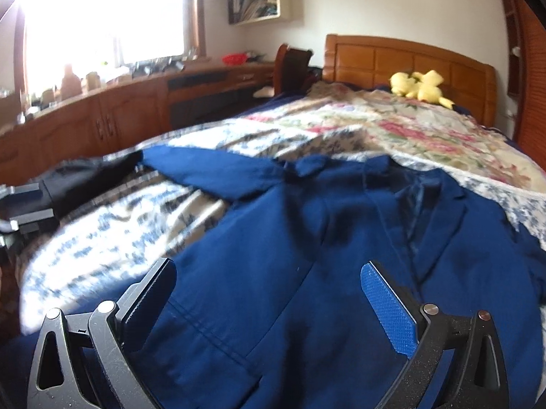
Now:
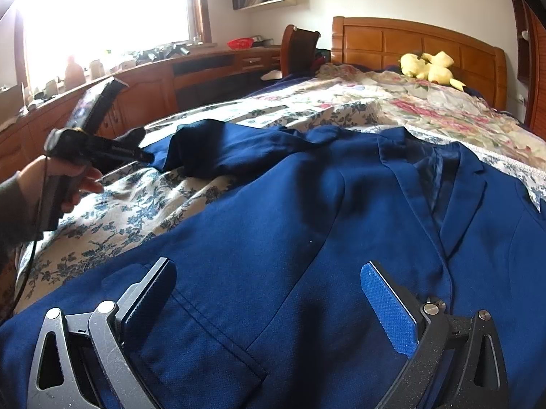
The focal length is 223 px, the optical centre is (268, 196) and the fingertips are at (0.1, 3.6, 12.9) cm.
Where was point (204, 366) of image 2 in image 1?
[211, 370]
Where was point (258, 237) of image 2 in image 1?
[253, 264]
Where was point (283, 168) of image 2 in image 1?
[274, 199]
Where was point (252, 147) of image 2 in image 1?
[246, 177]
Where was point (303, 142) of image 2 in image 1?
[292, 175]
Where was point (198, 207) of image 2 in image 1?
[198, 236]
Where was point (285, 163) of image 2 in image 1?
[276, 194]
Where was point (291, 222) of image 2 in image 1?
[282, 251]
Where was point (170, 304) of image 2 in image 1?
[180, 321]
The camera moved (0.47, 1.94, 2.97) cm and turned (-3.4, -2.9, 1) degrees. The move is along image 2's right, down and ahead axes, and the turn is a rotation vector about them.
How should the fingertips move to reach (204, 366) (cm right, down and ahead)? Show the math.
In image 1: (211, 370)
Lens distortion: large, but it has little effect on this depth
With the camera's turn undone = (211, 370) rotated by (3.4, 2.9, -1) degrees = (228, 349)
Disparity in x = 228 - 204 = 24 px
Pixels from centre = 228 - 268 = -40 px
Depth = (focal length · move right - pixels from centre · move ahead) / disparity = (223 · 0.47 - (-40) · 2.97) / 24 = (104.81 - (-118.8)) / 24 = 223.61 / 24 = 9.3 cm
Right of the camera ≈ -3.6 cm
Down from the camera ≈ 9.5 cm
Offset = (right, down, depth) - fingertips = (-3.6, 9.5, 9.3) - (0.1, 3.6, 12.9) = (-3.7, 5.9, -3.6) cm
Between the fingers? no
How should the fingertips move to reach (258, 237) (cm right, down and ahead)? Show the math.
In image 1: (253, 264)
Lens distortion: too large to triangulate
Depth ≈ 17.3 cm
Right of the camera = (x - centre x) · depth / focal length = (258 - 268) · 17.3 / 223 = -0.8 cm
Down from the camera = (y - centre y) · depth / focal length = (237 - 196) · 17.3 / 223 = 3.2 cm
Offset = (right, down, depth) - fingertips = (-0.8, 3.2, 17.3) - (0.1, 3.6, 12.9) = (-0.9, -0.4, 4.4) cm
Between the fingers? no
